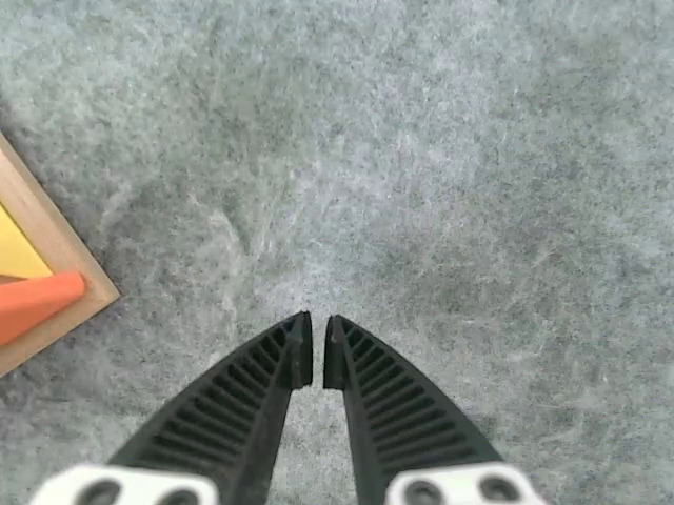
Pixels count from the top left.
Find the depth of the point at 436,317.
=> 18 cm
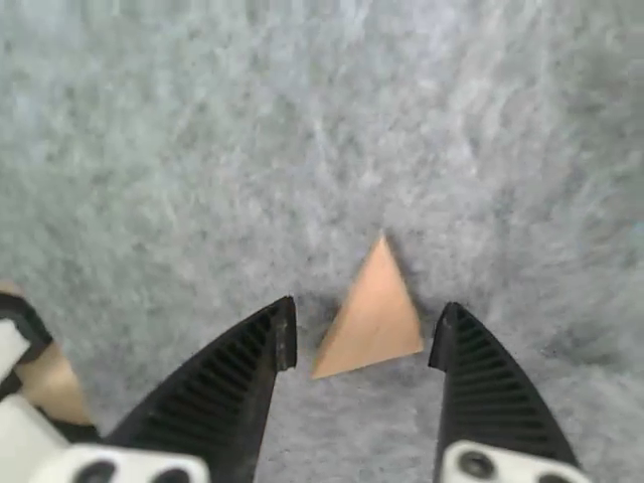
Find the depth of the point at 581,365.
=> 13 cm
